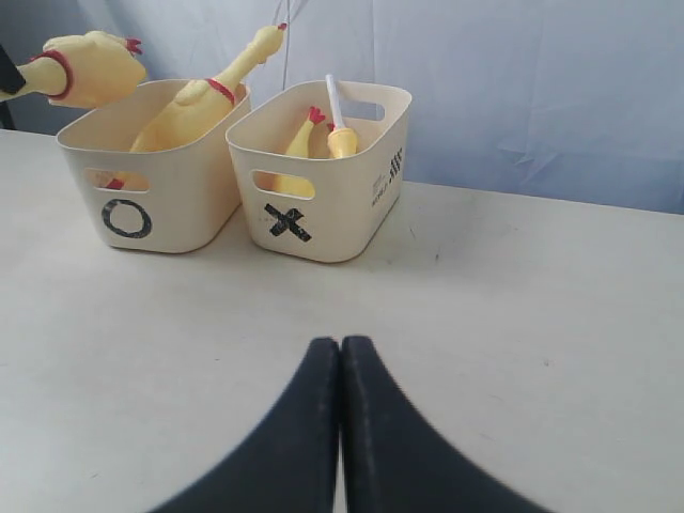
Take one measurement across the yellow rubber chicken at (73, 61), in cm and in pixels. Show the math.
Real size ≈ 7.3 cm
Edge pixels: (73, 35), (73, 106)
Size in the image = 106 − 35 = 71 px
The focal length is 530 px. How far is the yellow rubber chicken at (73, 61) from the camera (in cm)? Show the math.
Distance from the camera = focal length × real size / size in the image = 530 × 7.3 / 71 = 54.5 cm
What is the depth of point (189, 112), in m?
0.71
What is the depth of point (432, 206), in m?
0.74
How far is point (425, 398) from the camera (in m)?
0.47
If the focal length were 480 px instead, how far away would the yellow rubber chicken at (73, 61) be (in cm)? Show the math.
Distance from the camera = focal length × real size / size in the image = 480 × 7.3 / 71 = 49.4 cm
